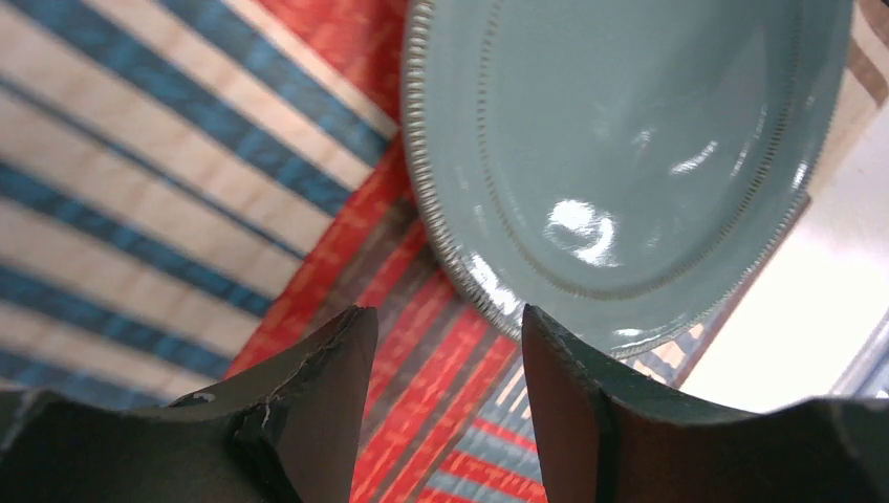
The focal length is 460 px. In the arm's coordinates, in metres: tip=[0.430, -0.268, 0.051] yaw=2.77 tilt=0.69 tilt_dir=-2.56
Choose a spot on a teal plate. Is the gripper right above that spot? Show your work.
Teal plate: at (619, 121)
Where the gripper would land: (422, 279)
Gap right in the image ≈ 0.084 m
Gap up in the image ≈ 0.056 m
Image right, in the arm's axes = (cos(yaw), sin(yaw)) = (cos(2.77), sin(2.77)) = (-0.932, 0.363)
Image up, in the arm's axes = (-sin(yaw), cos(yaw)) = (-0.363, -0.932)
Move = gap right * image right + gap up * image up = 0.084 * (-0.932, 0.363) + 0.056 * (-0.363, -0.932) = (-0.099, -0.022) m
Target = tip + move = (0.430, -0.268) + (-0.099, -0.022) = (0.331, -0.290) m
Distance to move = sqrt((-0.099)^2 + (-0.022)^2) = 0.101 m
Lined up (within 0.02 m)? 0.101 >= 0.02, so no
